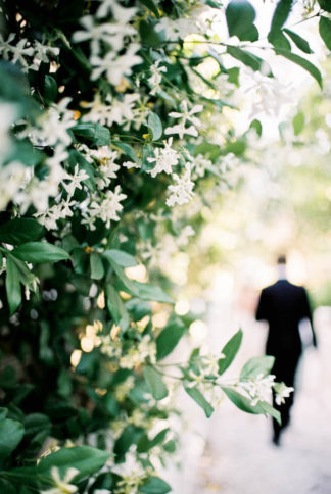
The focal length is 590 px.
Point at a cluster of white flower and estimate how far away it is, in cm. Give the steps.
Position in the image: (181, 188)
Opposite edges: (172, 206), (189, 165)
Size in the image = √((189 - 172)² + (206 - 165)²) = 44 px
Actual size ≈ 3.7 cm
Distance from the camera = focal length × actual size / size in the image = 590 × 3.7 / 44 = 49.6 cm
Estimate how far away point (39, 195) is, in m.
0.373
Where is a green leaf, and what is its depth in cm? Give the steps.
Position in the image: (68, 460)
Opposite edges: (11, 471), (109, 456)
Size in the image = √((109 - 11)² + (471 - 456)²) = 99 px
Actual size ≈ 7.1 cm
Distance from the camera = focal length × actual size / size in the image = 590 × 7.1 / 99 = 42.3 cm
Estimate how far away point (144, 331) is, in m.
0.652
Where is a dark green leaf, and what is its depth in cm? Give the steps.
Position in the image: (40, 252)
Opposite edges: (12, 251), (68, 254)
Size in the image = √((68 - 12)² + (254 - 251)²) = 56 px
Actual size ≈ 4.3 cm
Distance from the camera = focal length × actual size / size in the image = 590 × 4.3 / 56 = 45.3 cm
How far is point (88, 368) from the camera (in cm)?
70.8
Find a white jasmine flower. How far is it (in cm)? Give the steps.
Position in the image: (115, 64)
Opposite edges: (91, 76), (139, 56)
Size in the image = √((139 - 91)² + (76 - 56)²) = 52 px
Actual size ≈ 3.4 cm
Distance from the camera = focal length × actual size / size in the image = 590 × 3.4 / 52 = 38.6 cm
